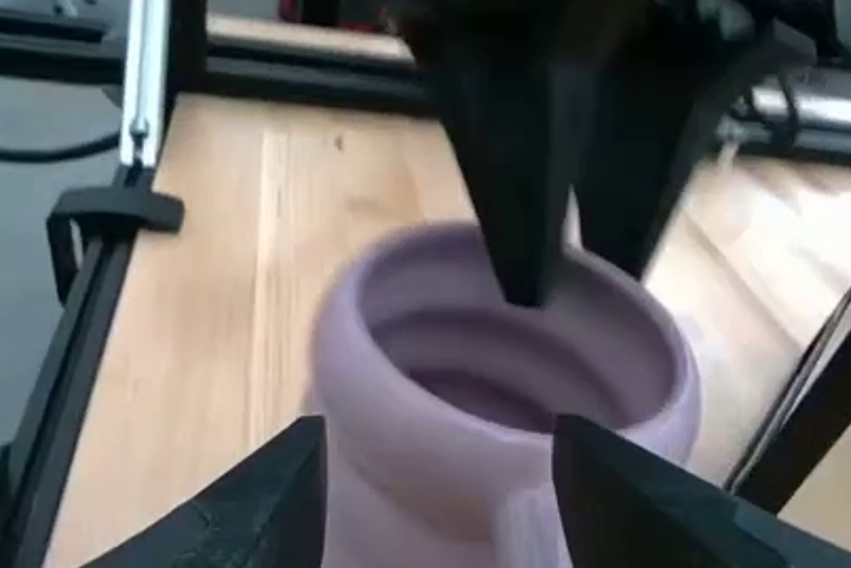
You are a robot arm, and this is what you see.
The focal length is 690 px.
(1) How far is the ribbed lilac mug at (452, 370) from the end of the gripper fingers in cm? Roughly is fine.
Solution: Around 8 cm, I'd say.
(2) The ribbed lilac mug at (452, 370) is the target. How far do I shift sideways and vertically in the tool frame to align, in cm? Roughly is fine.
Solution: It's 1 cm to the right and 2 cm down.
